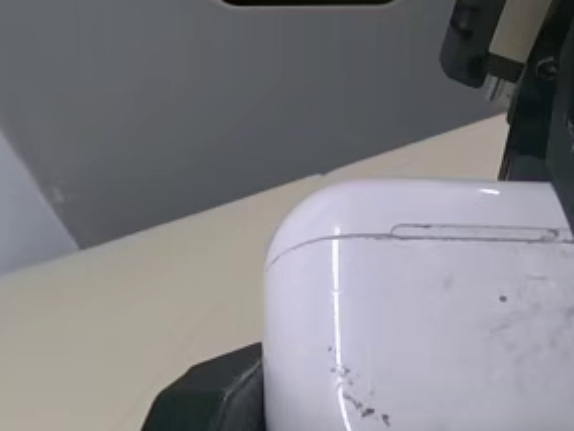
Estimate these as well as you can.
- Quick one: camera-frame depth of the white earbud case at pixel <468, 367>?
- 8.0 centimetres.
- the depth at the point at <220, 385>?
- 8.6 centimetres.
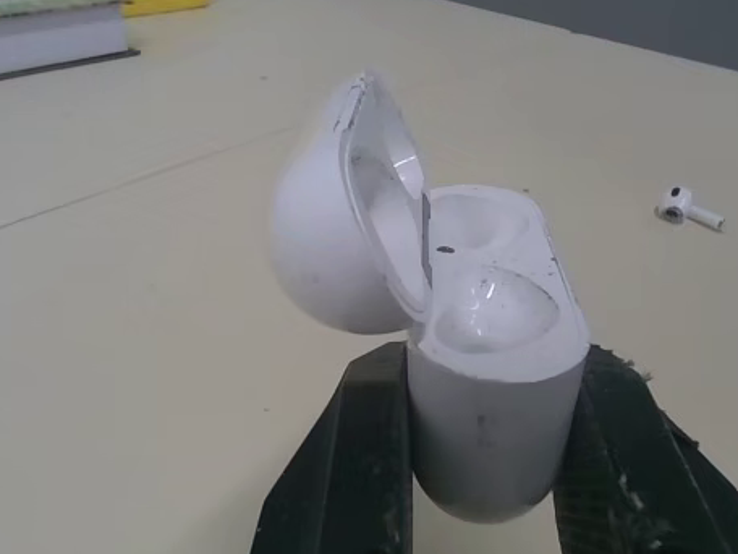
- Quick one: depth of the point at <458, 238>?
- 8.5 centimetres.
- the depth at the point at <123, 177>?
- 30.7 centimetres.
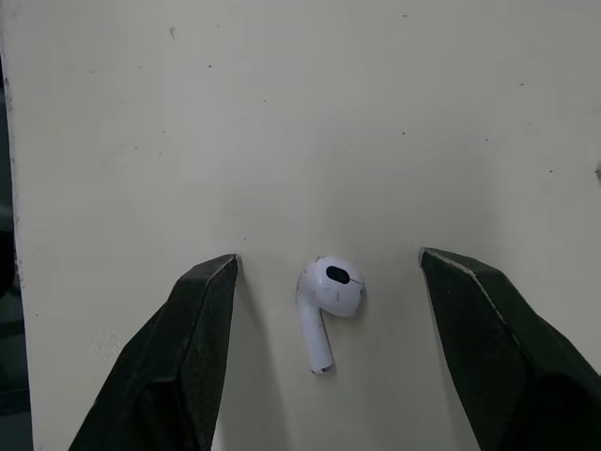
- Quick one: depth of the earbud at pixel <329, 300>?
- 9.8 centimetres.
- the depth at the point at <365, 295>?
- 10.2 centimetres.
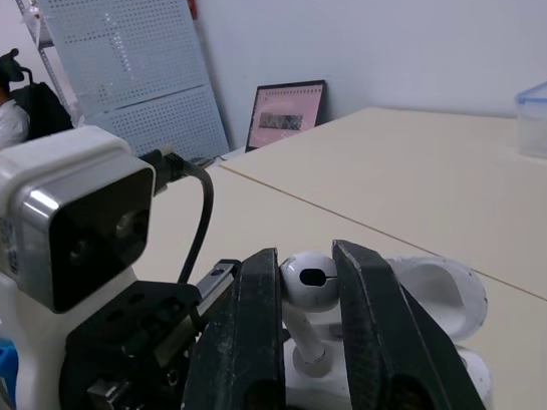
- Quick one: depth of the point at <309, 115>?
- 97.6 centimetres.
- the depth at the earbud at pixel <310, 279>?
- 9.4 centimetres.
